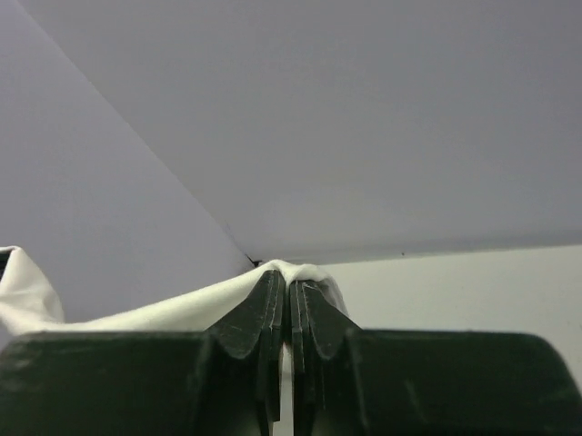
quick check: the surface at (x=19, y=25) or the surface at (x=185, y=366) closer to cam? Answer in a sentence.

Of the surface at (x=19, y=25) and the surface at (x=185, y=366), nearest the camera position is the surface at (x=185, y=366).

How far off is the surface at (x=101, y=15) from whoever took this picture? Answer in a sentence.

Along the camera's viewing axis, the surface at (x=101, y=15) is 71.5 cm out.

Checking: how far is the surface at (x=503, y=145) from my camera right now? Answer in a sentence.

The distance from the camera to the surface at (x=503, y=145) is 59.4 cm.

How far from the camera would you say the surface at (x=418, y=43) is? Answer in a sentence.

In camera coordinates, the surface at (x=418, y=43) has a depth of 52.8 cm.

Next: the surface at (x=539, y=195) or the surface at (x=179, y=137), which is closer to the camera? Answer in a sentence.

The nearer to the camera, of the surface at (x=539, y=195) and the surface at (x=179, y=137), is the surface at (x=539, y=195).

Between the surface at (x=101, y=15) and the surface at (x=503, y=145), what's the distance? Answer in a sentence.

The segment joining the surface at (x=101, y=15) and the surface at (x=503, y=145) has a length of 80.1 cm.

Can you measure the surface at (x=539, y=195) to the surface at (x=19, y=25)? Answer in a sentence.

From the surface at (x=539, y=195) to the surface at (x=19, y=25) it is 112.5 cm.

